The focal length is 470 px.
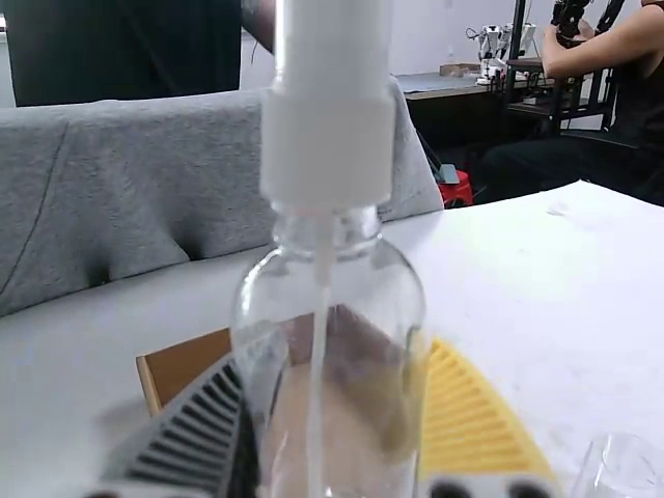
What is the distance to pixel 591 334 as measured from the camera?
0.339m

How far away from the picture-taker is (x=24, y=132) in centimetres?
36.7

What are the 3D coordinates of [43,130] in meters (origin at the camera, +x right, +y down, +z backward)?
(-0.222, -0.092, -0.371)

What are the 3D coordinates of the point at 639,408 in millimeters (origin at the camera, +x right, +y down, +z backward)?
(191, 98, -285)

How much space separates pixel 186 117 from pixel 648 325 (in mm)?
404

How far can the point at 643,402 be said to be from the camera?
289 millimetres

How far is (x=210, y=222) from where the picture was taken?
0.459 meters

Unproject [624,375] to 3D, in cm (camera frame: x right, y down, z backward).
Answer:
(19.5, 8.3, -30.8)

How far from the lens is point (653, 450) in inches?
10.26

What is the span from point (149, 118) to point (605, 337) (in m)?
0.395

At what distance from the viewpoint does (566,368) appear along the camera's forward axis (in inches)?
12.20

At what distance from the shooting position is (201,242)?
0.465 m

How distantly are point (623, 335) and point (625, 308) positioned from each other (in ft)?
0.118

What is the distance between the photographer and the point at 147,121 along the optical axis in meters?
0.400

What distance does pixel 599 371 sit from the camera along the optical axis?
309 millimetres
